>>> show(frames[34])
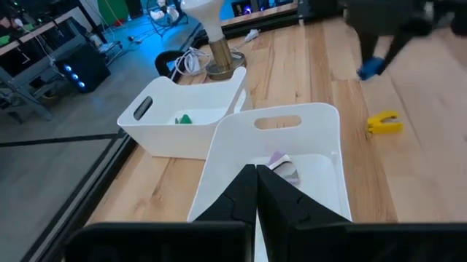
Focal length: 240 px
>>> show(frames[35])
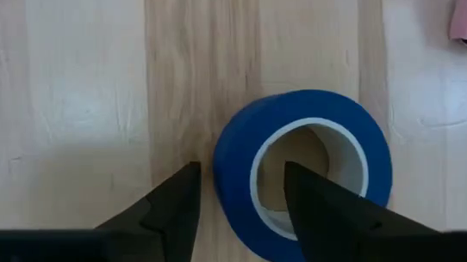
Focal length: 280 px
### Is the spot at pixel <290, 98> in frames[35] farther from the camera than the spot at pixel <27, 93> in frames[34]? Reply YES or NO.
NO

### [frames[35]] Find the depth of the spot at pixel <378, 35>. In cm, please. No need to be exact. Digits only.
12

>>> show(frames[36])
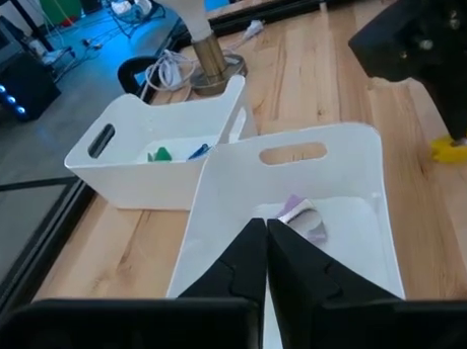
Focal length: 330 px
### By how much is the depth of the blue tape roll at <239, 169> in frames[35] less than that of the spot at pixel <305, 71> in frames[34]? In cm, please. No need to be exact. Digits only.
37

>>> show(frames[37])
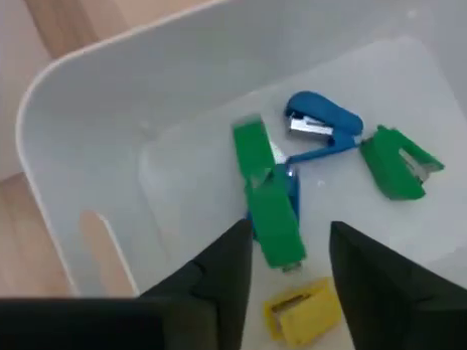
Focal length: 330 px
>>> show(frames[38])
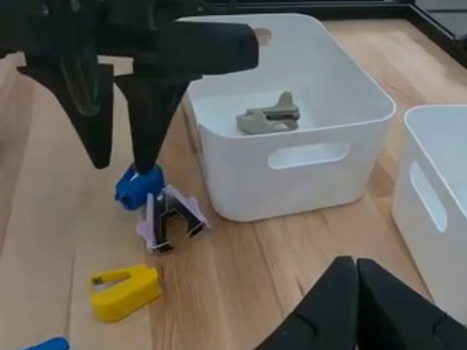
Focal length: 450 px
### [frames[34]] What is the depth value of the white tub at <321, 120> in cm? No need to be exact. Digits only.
27

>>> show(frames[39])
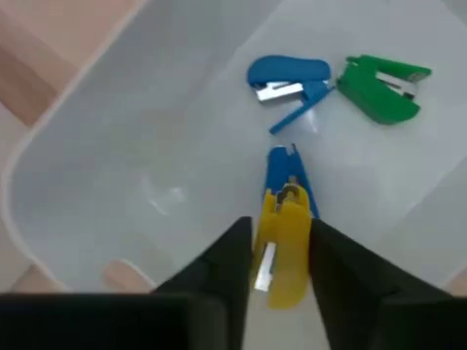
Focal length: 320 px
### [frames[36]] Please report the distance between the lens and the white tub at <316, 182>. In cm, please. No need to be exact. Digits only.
29

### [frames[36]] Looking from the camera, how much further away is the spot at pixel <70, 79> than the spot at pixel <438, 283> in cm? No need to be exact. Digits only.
338

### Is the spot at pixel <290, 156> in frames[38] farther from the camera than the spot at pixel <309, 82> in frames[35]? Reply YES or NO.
YES

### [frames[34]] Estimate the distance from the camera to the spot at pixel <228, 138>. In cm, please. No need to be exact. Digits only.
29

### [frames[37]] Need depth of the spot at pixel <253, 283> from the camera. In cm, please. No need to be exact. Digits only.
17

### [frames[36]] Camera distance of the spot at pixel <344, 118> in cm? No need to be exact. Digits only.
38

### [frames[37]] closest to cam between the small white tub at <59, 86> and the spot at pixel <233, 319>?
spot at pixel <233, 319>

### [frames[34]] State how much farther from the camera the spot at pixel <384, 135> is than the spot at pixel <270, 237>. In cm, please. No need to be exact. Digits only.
22

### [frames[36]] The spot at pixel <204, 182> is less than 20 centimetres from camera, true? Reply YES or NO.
NO

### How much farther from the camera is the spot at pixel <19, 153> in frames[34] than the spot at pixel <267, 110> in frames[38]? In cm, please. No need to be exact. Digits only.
203

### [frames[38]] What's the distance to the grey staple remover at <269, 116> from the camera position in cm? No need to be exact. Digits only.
41

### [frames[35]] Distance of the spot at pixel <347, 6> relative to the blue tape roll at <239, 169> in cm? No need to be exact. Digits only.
8

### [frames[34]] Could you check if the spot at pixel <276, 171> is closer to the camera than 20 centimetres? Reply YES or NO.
NO

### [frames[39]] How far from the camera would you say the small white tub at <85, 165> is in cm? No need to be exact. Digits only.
13

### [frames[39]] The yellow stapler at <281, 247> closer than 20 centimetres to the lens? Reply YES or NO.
YES

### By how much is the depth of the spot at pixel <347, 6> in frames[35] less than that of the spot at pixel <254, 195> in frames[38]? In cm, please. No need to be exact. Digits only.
19

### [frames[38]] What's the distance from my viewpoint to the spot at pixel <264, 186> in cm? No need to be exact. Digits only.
31

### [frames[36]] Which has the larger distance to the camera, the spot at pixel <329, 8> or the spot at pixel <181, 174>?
spot at pixel <329, 8>

